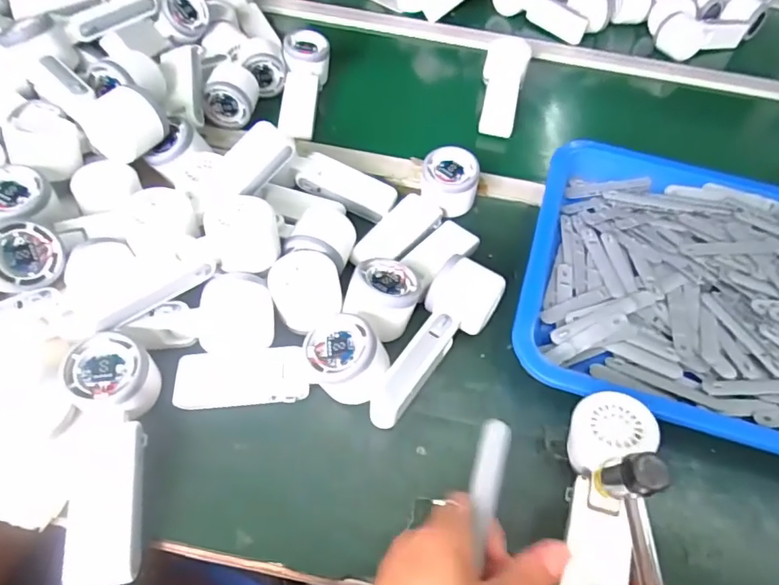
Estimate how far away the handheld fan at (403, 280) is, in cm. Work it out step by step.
Endpoints: (450, 220), (365, 319)
Physical span: about 12.2 cm
Span in pixels = sqrt((450 - 365)^2 + (319 - 220)^2) = 130 px
Focal length: about 520 px
Distance = focal length * physical span / span in pixels = 520 * 12.2 / 130 = 48.8 cm
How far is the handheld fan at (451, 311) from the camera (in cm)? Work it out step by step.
Endpoints: (478, 263), (387, 429)
Physical span: about 15.7 cm
Span in pixels = sqrt((478 - 387)^2 + (429 - 263)^2) = 189 px
Distance = focal length * physical span / span in pixels = 520 * 15.7 / 189 = 43.2 cm
